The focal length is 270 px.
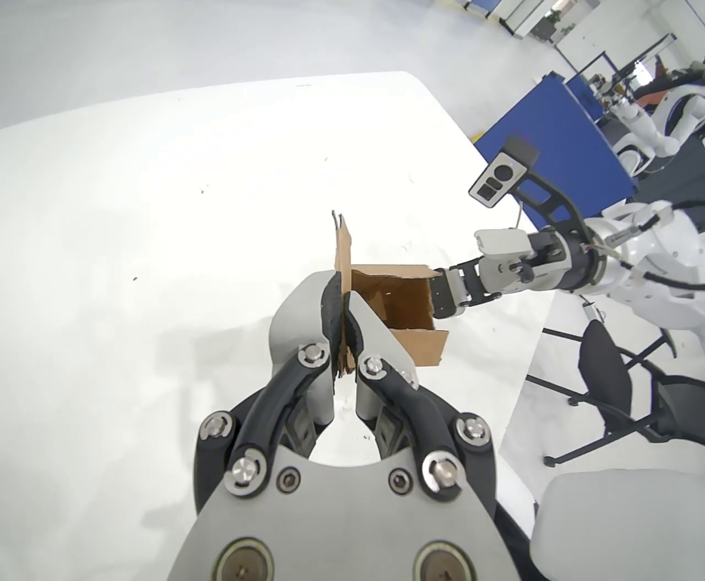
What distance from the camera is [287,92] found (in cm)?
37.6

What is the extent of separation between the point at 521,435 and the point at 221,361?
1.657 metres

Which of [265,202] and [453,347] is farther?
[453,347]

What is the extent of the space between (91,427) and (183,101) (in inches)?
13.45

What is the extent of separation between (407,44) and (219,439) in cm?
343.4

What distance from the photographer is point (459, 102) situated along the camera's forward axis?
2.486 metres

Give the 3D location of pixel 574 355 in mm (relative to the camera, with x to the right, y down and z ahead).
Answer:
(1701, 424, 1859)

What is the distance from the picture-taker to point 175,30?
1179mm

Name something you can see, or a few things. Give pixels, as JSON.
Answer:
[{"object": "open carton", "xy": [402, 300]}]

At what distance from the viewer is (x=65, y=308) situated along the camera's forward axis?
0.605 feet

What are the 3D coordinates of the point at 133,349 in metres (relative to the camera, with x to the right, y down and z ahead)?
(-0.161, 0.040, 0.196)

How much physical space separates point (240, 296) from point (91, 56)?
1529mm

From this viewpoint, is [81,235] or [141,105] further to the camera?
[141,105]

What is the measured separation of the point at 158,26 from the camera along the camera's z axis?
3.735 feet

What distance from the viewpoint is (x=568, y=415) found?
1.588 metres

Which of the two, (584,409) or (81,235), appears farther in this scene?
(584,409)

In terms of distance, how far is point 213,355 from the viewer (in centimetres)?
22.2

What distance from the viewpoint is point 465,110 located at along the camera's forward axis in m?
2.476
